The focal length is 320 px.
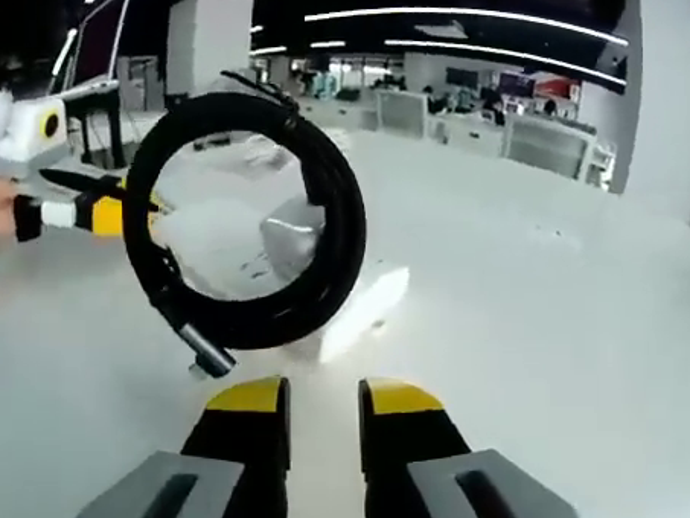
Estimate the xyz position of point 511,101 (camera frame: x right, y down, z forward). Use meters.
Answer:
(2.650, -2.419, 4.155)

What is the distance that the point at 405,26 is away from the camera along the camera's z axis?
418.3cm

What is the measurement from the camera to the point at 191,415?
0.437ft

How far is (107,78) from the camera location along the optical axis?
0.46m

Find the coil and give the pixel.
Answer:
(343, 235)

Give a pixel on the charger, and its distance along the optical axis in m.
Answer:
[293, 243], 0.137 m

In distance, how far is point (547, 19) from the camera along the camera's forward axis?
279.0cm

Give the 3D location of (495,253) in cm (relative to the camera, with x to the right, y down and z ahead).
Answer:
(15.1, -0.4, 29.9)

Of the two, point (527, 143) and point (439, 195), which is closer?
point (439, 195)

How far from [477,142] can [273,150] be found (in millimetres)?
1928

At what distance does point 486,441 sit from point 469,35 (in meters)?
5.62

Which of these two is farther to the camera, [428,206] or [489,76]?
[489,76]

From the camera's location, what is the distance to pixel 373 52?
447.1 cm

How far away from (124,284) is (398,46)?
5.50 m

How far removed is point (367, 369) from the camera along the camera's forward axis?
171 mm

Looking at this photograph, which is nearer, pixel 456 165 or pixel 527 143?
pixel 456 165

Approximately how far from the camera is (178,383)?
15.0 cm

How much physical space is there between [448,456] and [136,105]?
6.10m

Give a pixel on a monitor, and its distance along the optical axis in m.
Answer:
(101, 37), 0.463 m

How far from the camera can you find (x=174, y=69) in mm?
3814
